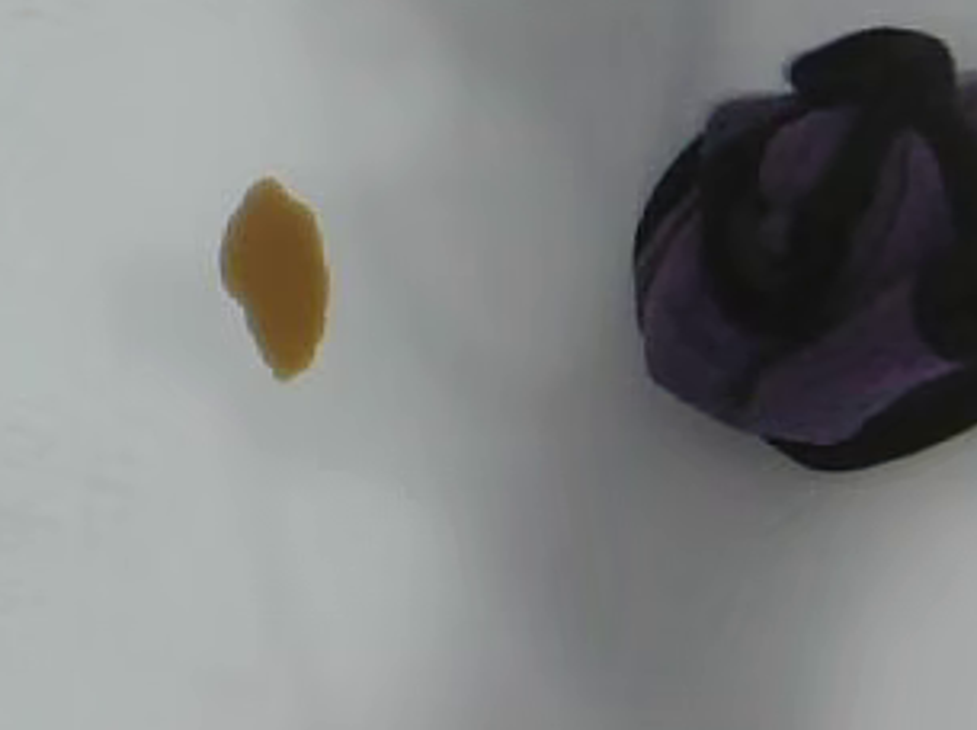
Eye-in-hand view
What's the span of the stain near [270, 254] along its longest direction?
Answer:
about 4.4 cm
